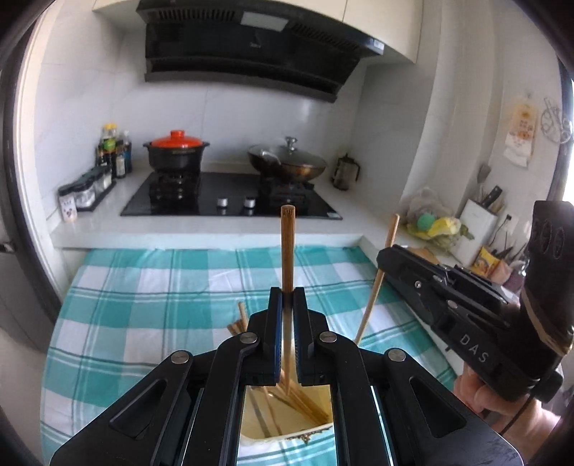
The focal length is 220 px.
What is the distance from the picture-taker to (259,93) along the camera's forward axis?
86.5cm

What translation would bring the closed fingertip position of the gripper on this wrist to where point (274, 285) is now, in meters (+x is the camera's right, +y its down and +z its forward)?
(-0.025, 0.080, 0.388)

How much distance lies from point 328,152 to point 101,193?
1.092 meters

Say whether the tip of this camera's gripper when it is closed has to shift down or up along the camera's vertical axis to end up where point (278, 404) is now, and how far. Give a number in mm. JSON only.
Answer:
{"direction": "down", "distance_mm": 206}

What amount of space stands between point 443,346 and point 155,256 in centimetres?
74.7

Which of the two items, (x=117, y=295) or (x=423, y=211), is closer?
(x=117, y=295)

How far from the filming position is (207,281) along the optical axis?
479mm

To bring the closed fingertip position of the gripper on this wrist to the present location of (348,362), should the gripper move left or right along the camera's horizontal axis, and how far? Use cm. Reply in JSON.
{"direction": "right", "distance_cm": 2.1}

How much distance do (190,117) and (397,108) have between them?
3.025 ft

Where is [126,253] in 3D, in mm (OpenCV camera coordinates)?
(-417, 44, 475)

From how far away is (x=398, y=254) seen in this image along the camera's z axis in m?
0.141

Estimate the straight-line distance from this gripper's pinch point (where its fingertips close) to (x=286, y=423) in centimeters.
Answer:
25.9

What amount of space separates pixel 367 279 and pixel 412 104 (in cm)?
72.7

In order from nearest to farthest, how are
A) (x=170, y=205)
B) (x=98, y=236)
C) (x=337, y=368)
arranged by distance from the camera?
(x=337, y=368) → (x=98, y=236) → (x=170, y=205)

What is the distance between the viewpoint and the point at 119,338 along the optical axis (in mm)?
296

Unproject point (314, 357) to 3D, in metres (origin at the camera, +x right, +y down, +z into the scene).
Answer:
(0.011, 0.044, 0.073)

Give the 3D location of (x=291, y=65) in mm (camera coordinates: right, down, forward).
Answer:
(27, -704, 710)

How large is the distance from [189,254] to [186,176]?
324 mm

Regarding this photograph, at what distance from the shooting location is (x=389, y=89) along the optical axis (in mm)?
775

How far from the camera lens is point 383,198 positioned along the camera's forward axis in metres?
0.899

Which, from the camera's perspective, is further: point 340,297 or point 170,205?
point 170,205

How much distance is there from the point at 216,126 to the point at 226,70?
27.7 cm

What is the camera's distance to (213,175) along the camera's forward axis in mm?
916

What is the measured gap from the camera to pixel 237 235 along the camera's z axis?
580 millimetres

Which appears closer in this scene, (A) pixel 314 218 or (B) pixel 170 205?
(B) pixel 170 205

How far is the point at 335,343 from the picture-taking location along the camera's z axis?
75 mm

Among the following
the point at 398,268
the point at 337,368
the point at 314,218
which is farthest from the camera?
the point at 314,218
